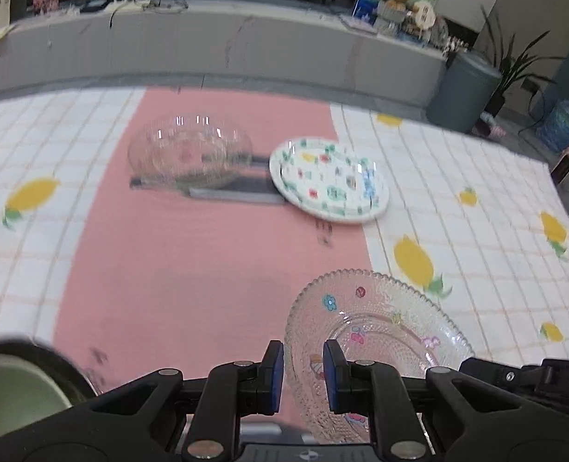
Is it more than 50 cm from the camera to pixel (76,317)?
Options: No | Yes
No
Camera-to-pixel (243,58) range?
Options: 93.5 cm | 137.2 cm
137.2 cm
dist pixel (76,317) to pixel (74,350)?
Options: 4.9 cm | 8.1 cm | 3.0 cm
3.0 cm
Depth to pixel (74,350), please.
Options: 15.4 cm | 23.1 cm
23.1 cm
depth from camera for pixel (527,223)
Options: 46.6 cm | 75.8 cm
46.6 cm
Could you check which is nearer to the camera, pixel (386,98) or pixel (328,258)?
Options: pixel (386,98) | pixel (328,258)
pixel (328,258)
